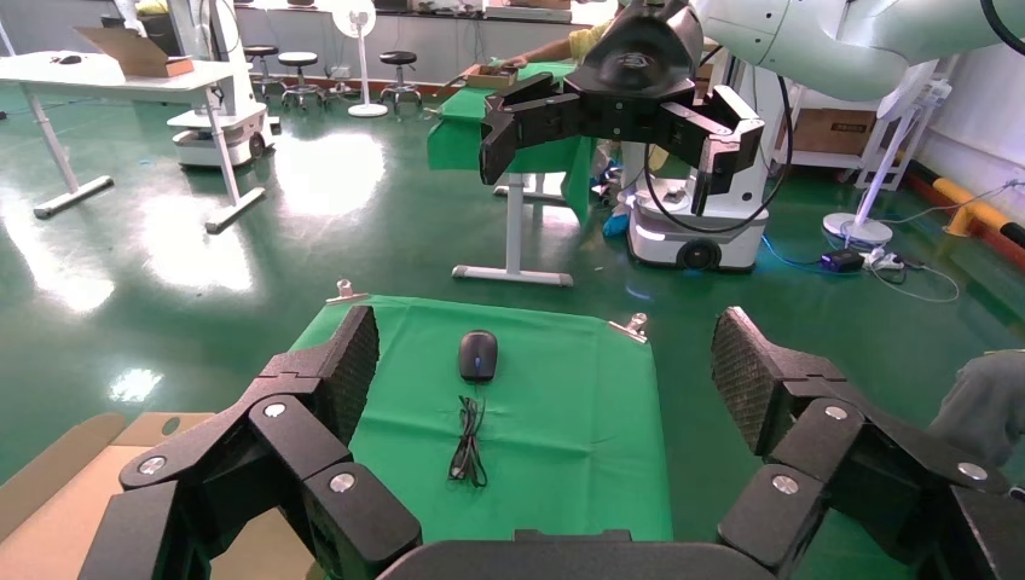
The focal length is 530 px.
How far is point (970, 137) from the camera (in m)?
2.889
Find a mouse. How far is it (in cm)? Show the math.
Pixel: (479, 355)
Edge pixels: (458, 356), (497, 356)
Span in the image = 497 - 458 = 39 px
Physical span ≈ 6.3 cm
Distance = focal length · physical span / span in the image = 530 · 6.3 / 39 = 85.6 cm
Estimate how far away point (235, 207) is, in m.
2.635
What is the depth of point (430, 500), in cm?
64.9
